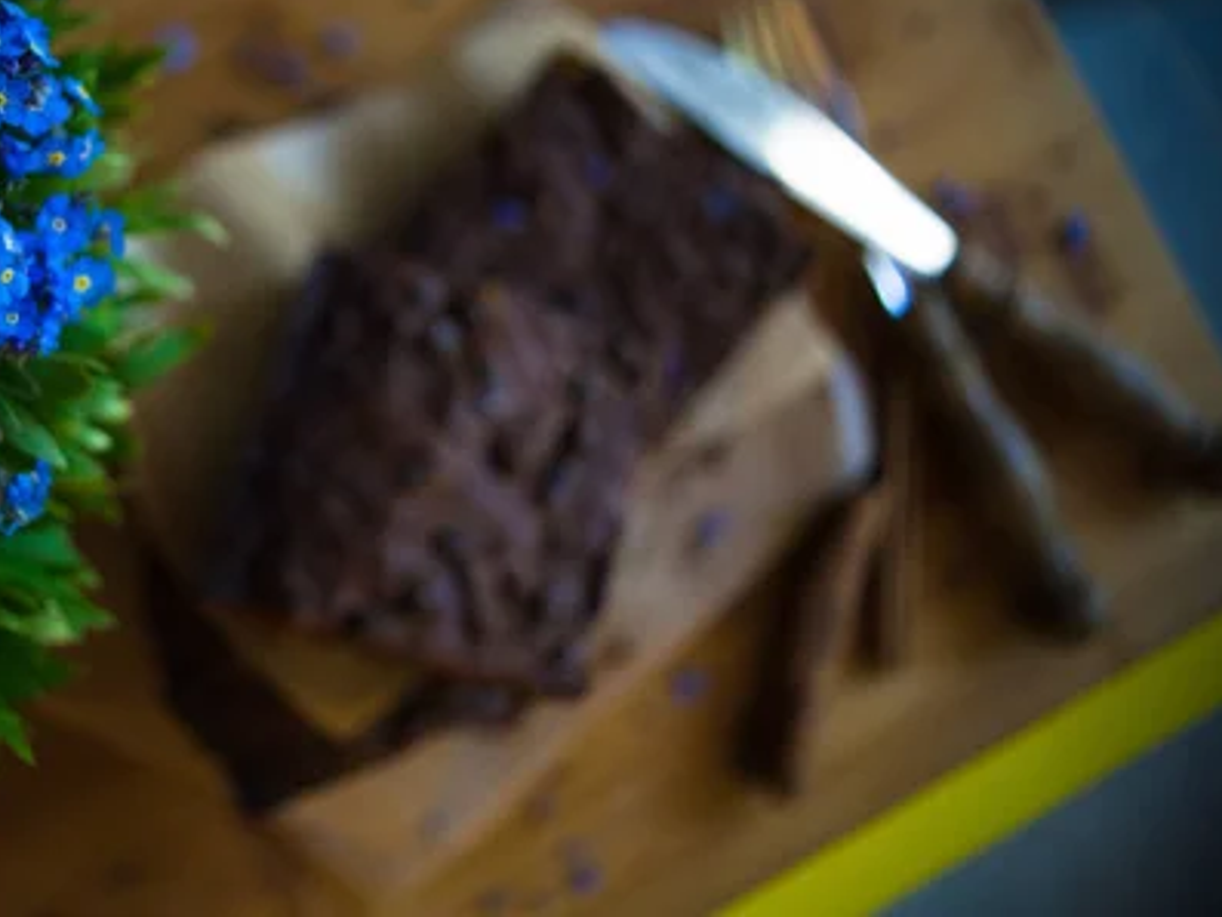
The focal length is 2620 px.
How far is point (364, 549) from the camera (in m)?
0.628
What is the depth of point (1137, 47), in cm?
89.1
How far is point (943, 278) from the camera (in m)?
0.745
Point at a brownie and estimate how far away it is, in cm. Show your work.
Pixel: (500, 389)
Endpoints: (315, 629), (691, 130)
Span in pixels = sqrt((691 - 315)**2 + (629 - 130)**2) = 625 px
Real span ~ 15.5 cm
Distance from the camera = focal length * real span / span in pixels = 2620 * 15.5 / 625 = 65.0 cm
